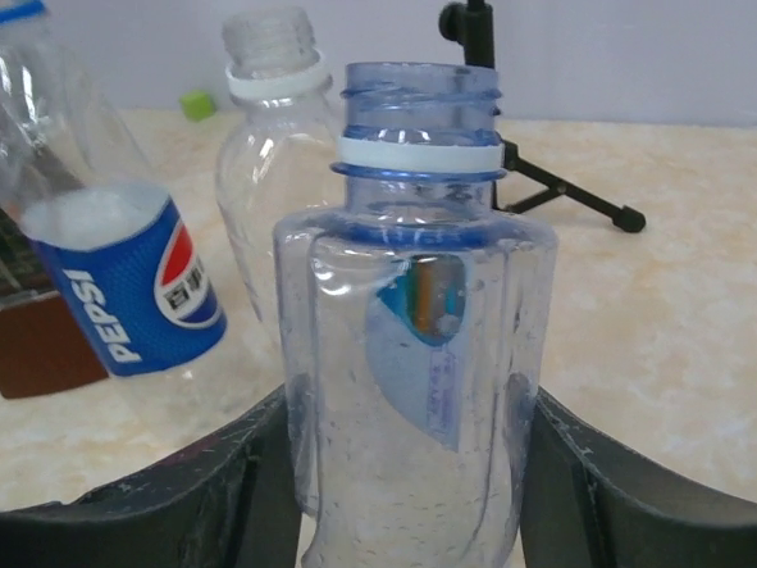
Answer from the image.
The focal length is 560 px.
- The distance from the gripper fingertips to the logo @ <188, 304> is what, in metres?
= 0.149
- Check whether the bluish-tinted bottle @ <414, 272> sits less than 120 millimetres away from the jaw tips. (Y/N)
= Y
